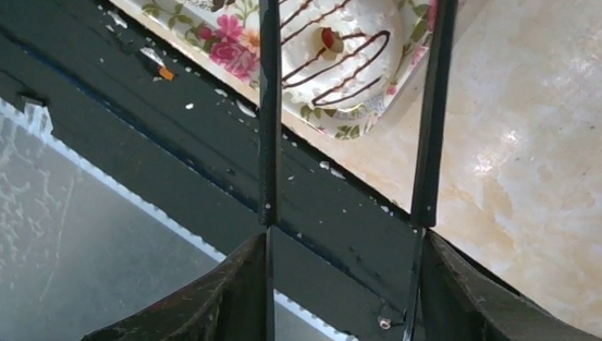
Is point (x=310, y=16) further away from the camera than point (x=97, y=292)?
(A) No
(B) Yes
A

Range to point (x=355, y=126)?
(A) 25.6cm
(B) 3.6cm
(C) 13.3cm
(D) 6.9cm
A

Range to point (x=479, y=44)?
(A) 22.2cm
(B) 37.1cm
A

